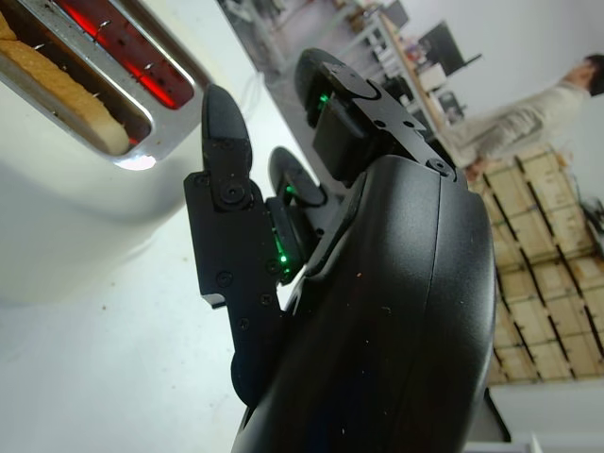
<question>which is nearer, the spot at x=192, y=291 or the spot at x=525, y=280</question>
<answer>spot at x=192, y=291</answer>
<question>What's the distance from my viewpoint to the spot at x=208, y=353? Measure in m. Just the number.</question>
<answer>0.266</answer>
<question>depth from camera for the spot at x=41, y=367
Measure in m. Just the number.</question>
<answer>0.180</answer>
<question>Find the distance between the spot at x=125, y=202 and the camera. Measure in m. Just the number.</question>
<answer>0.108</answer>
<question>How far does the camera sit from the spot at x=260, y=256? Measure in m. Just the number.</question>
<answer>0.076</answer>
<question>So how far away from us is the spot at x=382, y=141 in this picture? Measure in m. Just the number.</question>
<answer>0.092</answer>
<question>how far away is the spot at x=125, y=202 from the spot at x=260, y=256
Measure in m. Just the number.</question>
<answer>0.065</answer>
